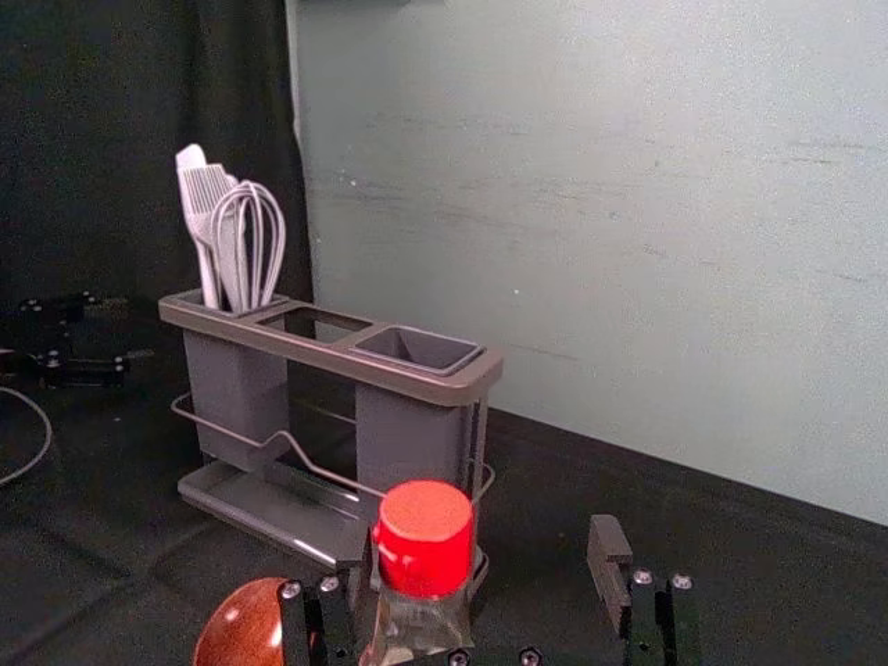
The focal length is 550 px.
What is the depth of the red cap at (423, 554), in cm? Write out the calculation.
Actual size: about 3.5 cm
Endpoints: (423, 480), (423, 597)
Size in the image = 597 - 480 = 117 px
Distance = focal length * actual size / size in the image = 550 * 3.5 / 117 = 16.5 cm
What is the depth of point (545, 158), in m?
0.76
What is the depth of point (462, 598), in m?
0.18
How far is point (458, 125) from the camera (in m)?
0.81
